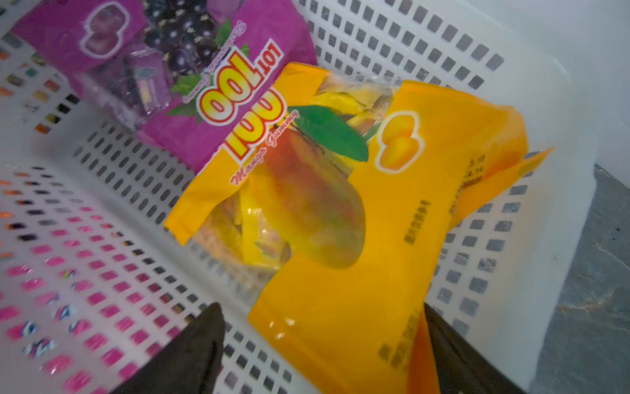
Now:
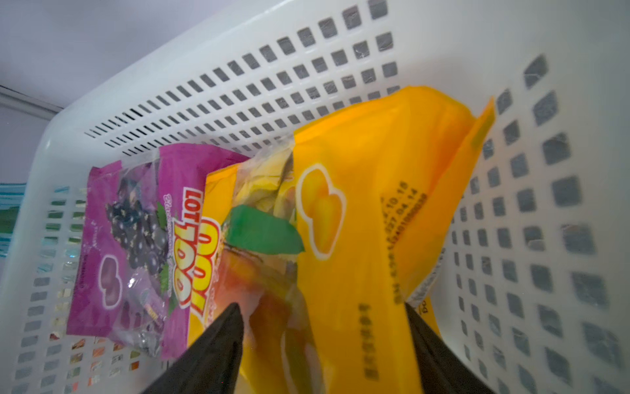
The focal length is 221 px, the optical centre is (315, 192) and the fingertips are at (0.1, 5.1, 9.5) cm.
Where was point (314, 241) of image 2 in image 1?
[379, 159]
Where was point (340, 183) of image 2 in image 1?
[425, 134]
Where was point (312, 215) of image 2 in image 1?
[387, 144]
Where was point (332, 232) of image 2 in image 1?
[400, 161]
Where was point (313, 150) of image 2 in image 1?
[415, 101]
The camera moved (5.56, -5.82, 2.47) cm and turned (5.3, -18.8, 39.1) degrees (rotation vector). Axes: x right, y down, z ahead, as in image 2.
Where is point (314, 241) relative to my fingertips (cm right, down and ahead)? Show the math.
Same point in image 1: (379, 159)
Lens distortion: small
Without the rotation = (379, 159) rotated by (-5.3, 18.8, -39.1) degrees = (425, 113)
Parallax in y = 113 − 241 = -128 px
Pixels from centre = 113 − 192 = -79 px
Depth = (focal length × move down − pixels from centre × move ahead) / parallax = (221 × (-5.82) − (-79) × 2.47) / (-128) = (-1286.22 − (-195.13)) / (-128) = -1091.09 / (-128) = 8.5 cm
Right of the camera = (x − centre x) × depth / focal length = (314 − 315) × 8.5 / 221 = 0.0 cm
Down from the camera = (y − centre y) × depth / focal length = (241 − 192) × 8.5 / 221 = 1.9 cm
Offset = (right, down, depth) − fingertips = (0.0, 1.9, 8.5) − (0.1, 5.1, 9.5) = (-0.1, -3.2, -1.0) cm
Between the fingers? no
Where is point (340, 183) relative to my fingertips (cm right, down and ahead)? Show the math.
Same point in image 1: (425, 134)
Lens distortion: small
Without the rotation = (425, 134) rotated by (-5.3, 18.8, -39.1) degrees = (451, 53)
Parallax in y = 53 − 183 = -130 px
Pixels from centre = 53 − 192 = -139 px
Depth = (focal length × move down − pixels from centre × move ahead) / parallax = (221 × (-5.82) − (-139) × 2.47) / (-130) = (-1286.22 − (-343.33)) / (-130) = -942.89 / (-130) = 7.3 cm
Right of the camera = (x − centre x) × depth / focal length = (340 − 315) × 7.3 / 221 = 0.8 cm
Down from the camera = (y − centre y) × depth / focal length = (183 − 192) × 7.3 / 221 = -0.3 cm
Offset = (right, down, depth) − fingertips = (0.8, -0.3, 7.3) − (0.1, 5.1, 9.5) = (0.7, -5.4, -2.2) cm
Between the fingers? no
